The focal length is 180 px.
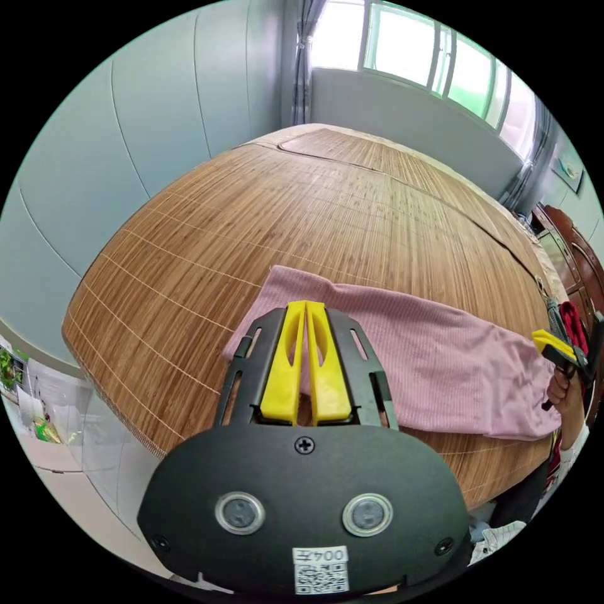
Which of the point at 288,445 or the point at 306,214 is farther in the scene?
the point at 306,214

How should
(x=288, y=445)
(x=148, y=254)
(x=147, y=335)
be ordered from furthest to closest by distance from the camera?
(x=148, y=254)
(x=147, y=335)
(x=288, y=445)

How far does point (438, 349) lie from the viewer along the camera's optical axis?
194 mm

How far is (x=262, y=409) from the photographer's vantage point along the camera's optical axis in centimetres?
6.2

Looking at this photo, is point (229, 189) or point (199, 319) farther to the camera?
point (229, 189)

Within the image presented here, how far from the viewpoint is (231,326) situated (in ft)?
0.68

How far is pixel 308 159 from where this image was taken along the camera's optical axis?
461mm

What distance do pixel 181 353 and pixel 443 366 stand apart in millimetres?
335

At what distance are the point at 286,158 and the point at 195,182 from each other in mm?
296

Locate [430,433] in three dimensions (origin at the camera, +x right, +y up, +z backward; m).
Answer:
(0.161, -0.159, -0.155)

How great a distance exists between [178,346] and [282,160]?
0.57 metres

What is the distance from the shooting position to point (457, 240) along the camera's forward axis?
34.0 centimetres

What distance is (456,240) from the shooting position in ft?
1.11

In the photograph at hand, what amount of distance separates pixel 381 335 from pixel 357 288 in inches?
2.62

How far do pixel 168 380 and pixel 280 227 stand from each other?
29.0 cm

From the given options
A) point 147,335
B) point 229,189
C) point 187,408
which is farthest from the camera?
point 229,189

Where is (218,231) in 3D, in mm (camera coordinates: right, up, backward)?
(-153, 137, -281)

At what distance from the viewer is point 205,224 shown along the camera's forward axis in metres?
0.29

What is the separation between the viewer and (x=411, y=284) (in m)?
0.26

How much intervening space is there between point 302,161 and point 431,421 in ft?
2.25

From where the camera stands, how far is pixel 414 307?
0.703 ft

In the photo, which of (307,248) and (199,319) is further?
(307,248)

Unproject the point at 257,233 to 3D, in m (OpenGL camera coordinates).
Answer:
(-0.079, 0.128, -0.283)
